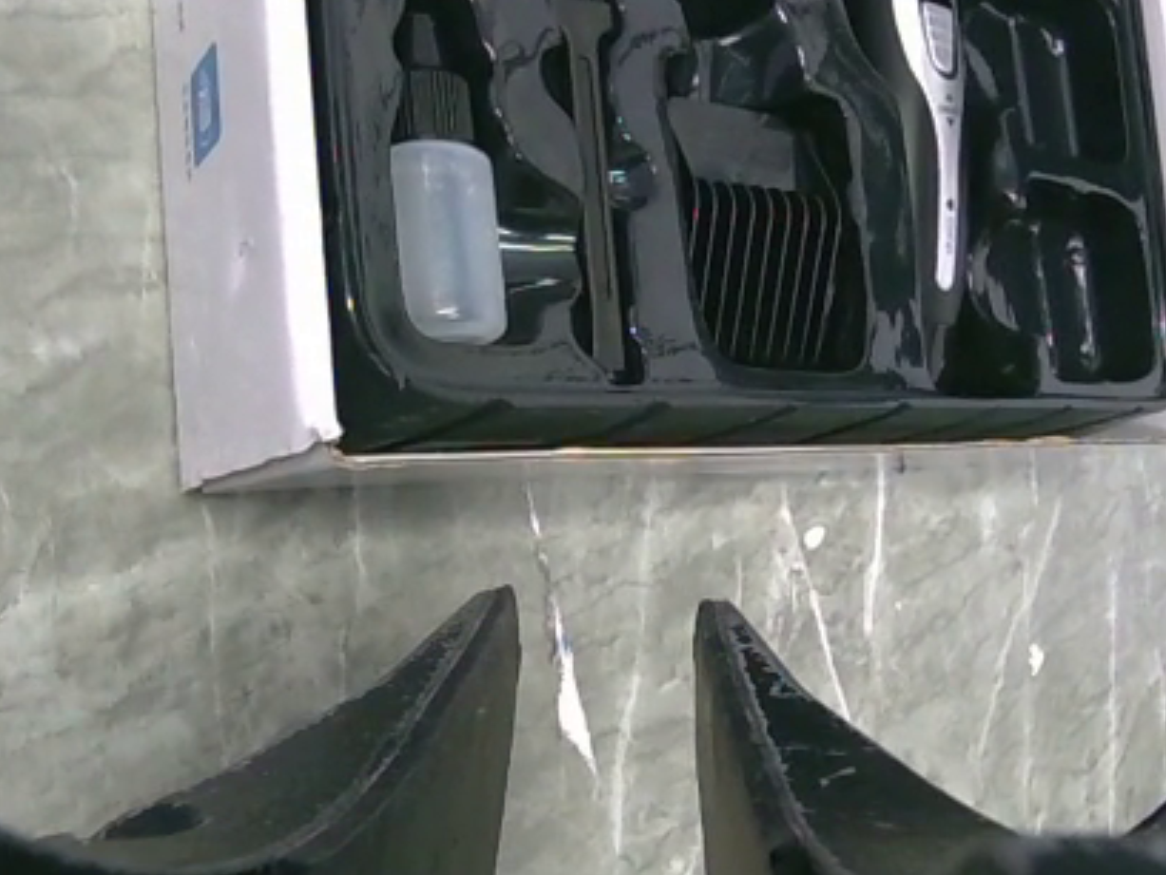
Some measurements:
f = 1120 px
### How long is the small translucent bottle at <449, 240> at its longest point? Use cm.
about 5.4 centimetres

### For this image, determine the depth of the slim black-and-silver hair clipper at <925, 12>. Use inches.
about 10.5 inches

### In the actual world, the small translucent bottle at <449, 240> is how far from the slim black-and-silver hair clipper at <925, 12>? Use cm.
about 15.3 centimetres

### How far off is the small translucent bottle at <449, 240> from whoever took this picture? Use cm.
about 17.6 centimetres

